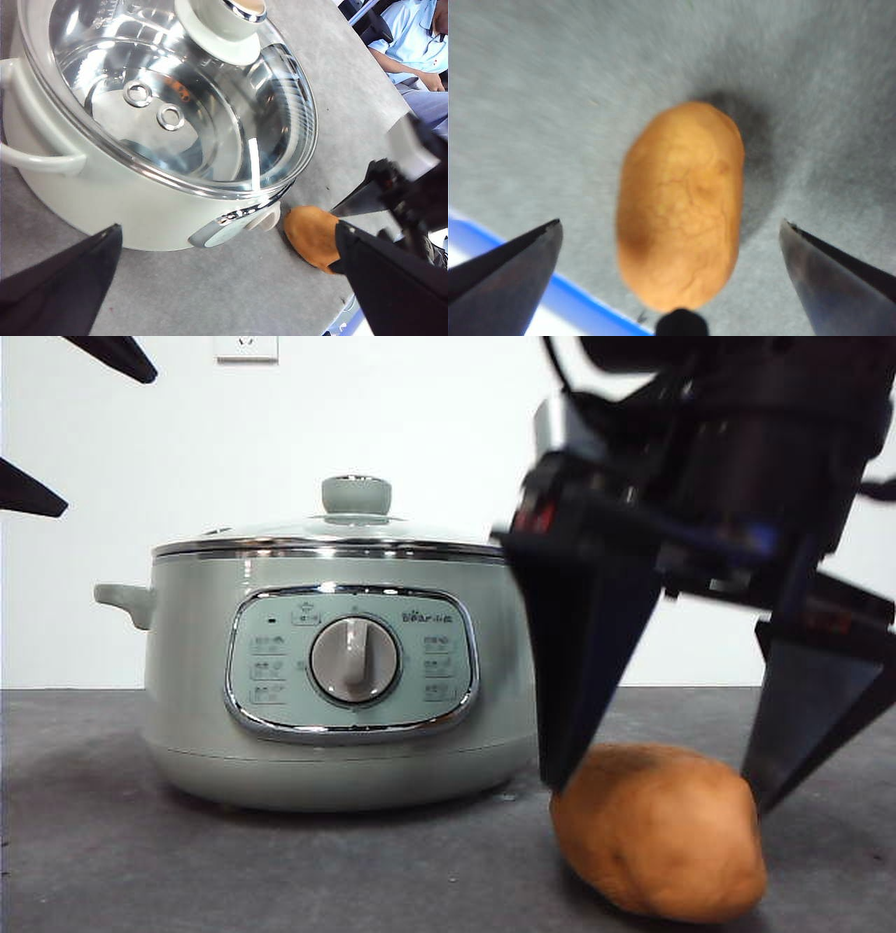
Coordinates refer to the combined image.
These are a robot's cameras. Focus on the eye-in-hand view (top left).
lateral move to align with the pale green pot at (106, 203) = left 0.082m
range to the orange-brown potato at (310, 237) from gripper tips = 0.266m
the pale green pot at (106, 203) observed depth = 0.209m
